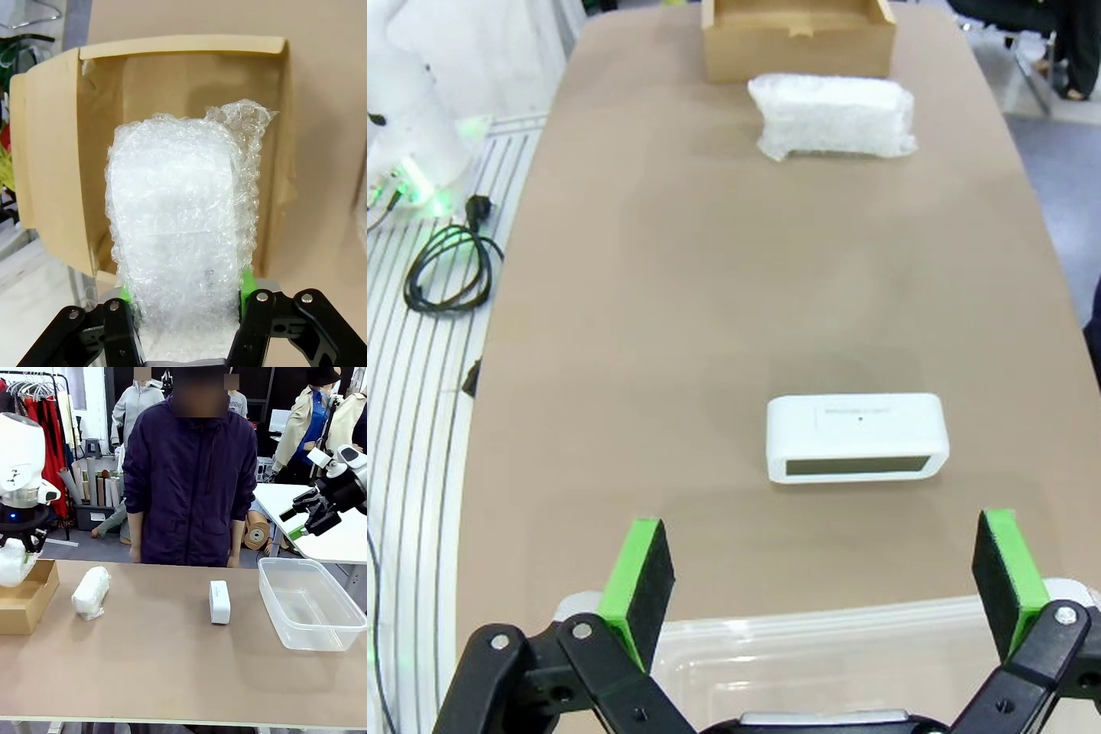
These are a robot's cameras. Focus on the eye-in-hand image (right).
Prompt: Please estimate the real-world length of the unwrapped clock at (859, 436), taking its longest visible dimension. I need it in meters. Round it. Tell me briefly.
Response: 0.13 meters, roughly.

Prompt: distance camera the unwrapped clock at (859, 436)
I need it in meters. Round it. Tell me briefly.
Response: Looks like 0.41 meters.

